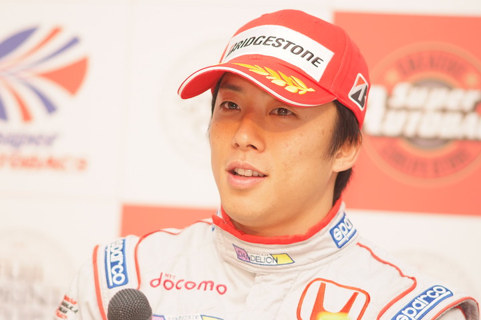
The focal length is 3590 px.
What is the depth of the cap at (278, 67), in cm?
399.0
